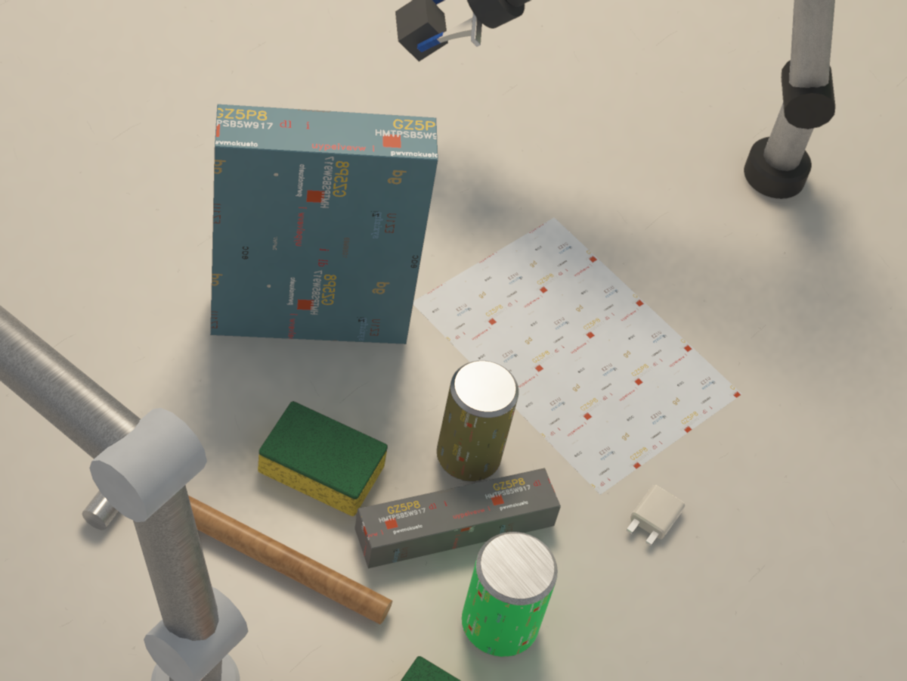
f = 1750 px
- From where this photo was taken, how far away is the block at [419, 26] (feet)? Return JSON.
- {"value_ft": 6.1}
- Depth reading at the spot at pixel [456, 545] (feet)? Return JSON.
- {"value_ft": 5.5}
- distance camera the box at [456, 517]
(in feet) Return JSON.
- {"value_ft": 5.5}
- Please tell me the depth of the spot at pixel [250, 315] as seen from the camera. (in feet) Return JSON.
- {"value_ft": 5.8}
